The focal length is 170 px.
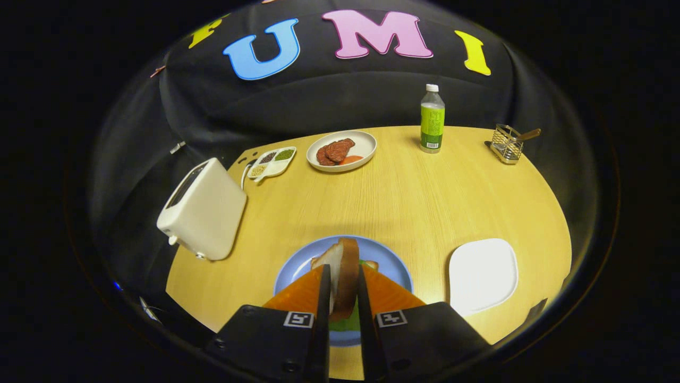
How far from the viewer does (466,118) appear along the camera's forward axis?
553mm

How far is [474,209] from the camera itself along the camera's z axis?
0.28 meters

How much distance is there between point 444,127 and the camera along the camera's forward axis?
540 millimetres

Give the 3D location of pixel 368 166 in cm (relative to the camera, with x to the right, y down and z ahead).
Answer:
(6.0, -9.6, 44.0)

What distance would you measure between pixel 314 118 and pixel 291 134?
0.458 feet

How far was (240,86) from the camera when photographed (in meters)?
0.48

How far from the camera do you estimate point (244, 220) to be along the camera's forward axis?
14.96 inches

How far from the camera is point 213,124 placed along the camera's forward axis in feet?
2.05

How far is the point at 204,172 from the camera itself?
0.28m

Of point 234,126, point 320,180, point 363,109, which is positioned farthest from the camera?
point 234,126

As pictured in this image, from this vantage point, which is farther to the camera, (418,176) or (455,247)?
(418,176)

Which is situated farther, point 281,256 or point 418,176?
point 418,176

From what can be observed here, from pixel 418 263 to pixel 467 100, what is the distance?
2.469ft

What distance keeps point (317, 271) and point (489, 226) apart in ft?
1.03

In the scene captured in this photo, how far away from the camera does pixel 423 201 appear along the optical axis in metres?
0.32

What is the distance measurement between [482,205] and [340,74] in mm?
633

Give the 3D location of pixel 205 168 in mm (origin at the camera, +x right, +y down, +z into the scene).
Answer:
(-311, -77, 292)
